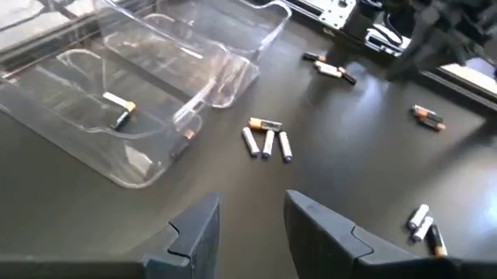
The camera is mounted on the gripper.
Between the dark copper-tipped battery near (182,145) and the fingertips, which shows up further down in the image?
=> the fingertips
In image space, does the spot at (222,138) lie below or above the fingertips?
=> above
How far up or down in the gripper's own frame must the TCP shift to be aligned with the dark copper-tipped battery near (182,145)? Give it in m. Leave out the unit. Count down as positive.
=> 0.052
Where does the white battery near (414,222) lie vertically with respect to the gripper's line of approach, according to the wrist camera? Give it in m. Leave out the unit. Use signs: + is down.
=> 0.143
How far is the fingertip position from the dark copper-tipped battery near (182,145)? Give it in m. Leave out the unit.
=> 0.252
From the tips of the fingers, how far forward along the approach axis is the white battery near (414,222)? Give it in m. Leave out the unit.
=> 0.202
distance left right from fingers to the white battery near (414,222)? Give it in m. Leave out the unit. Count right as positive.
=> 0.228
